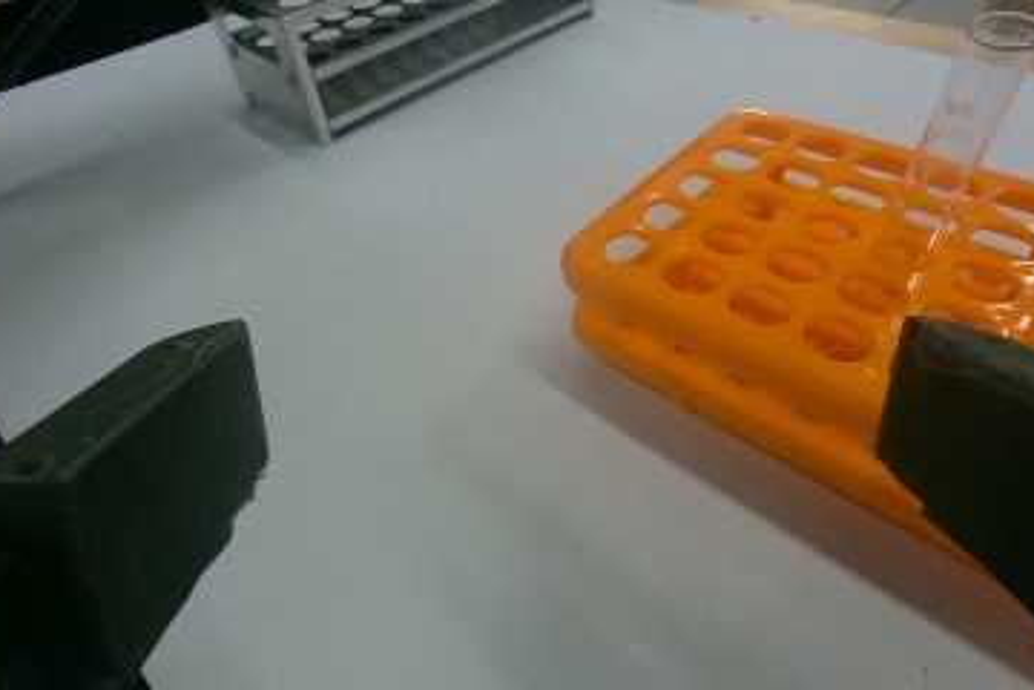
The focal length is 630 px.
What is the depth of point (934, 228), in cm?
18.9
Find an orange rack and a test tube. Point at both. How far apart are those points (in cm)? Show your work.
Orange rack: pixel (742, 309), depth ≈ 18.3 cm
Test tube: pixel (1006, 35), depth ≈ 13.6 cm
Difference in the image plane ≈ 7.1 cm
Depth difference = 18.3 − 13.6 = 4.7 cm
Distance = √(difference in the image plane² + depth difference²) = √(7.1² + 4.7²) = 8.5 cm
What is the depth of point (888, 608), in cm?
16.4
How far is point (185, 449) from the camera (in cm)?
7.0
